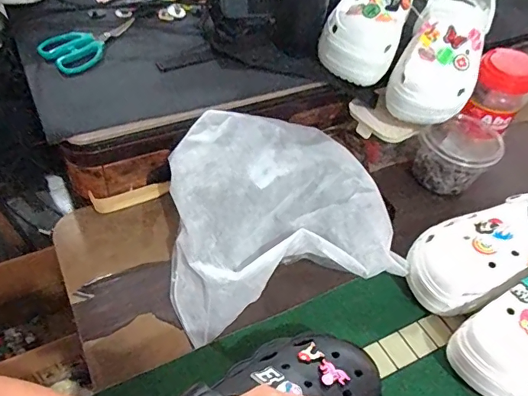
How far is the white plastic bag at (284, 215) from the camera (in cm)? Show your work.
Edges: (171, 262), (407, 263)
Actual span: about 31.2 cm
Apparent span = sqrt((407 - 171)^2 + (263 - 262)^2) = 236 px
Focal length: about 440 px
Distance = focal length * actual span / apparent span = 440 * 31.2 / 236 = 58.2 cm
